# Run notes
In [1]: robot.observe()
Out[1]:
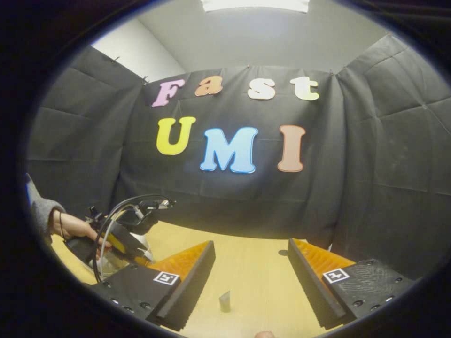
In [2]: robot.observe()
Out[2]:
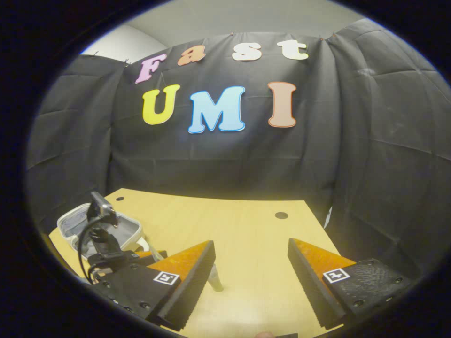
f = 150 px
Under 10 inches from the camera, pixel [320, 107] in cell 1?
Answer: no
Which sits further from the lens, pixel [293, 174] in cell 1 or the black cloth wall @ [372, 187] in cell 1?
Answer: pixel [293, 174] in cell 1
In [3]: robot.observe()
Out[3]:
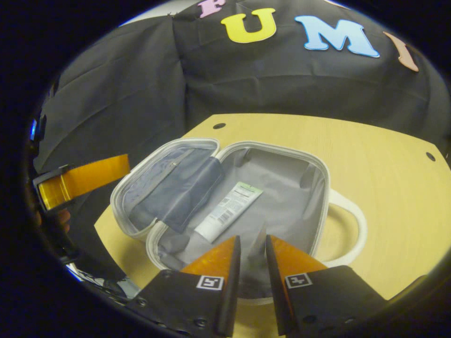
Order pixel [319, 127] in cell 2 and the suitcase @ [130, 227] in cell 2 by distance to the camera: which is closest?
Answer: the suitcase @ [130, 227] in cell 2
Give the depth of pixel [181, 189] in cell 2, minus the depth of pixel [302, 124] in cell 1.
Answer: 6.4 inches
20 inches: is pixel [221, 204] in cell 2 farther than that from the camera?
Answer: yes
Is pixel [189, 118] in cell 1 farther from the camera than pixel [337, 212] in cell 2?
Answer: yes
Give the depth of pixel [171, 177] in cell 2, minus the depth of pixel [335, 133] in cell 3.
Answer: 22.9 inches
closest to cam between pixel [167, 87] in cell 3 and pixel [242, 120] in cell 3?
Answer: pixel [242, 120] in cell 3
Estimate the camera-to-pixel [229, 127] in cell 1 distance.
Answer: ~36.5 inches
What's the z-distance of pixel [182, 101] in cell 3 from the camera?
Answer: ~34.4 inches
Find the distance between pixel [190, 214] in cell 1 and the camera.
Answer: ~36.8 inches
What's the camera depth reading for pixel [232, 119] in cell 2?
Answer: ~31.6 inches
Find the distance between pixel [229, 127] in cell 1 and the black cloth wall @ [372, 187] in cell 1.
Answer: ~35.6 inches
